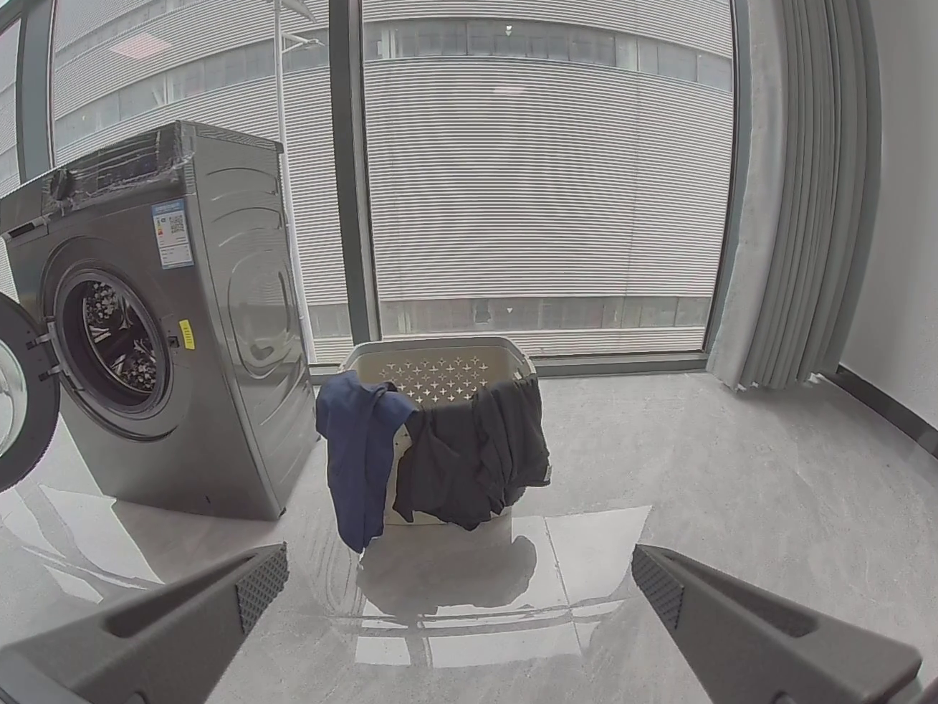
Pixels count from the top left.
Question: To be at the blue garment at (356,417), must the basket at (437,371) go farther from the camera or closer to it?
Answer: closer

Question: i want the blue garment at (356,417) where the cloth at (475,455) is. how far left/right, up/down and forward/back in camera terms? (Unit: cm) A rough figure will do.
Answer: right: 20, down: 8, forward: 5

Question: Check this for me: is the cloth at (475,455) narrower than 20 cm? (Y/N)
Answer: N

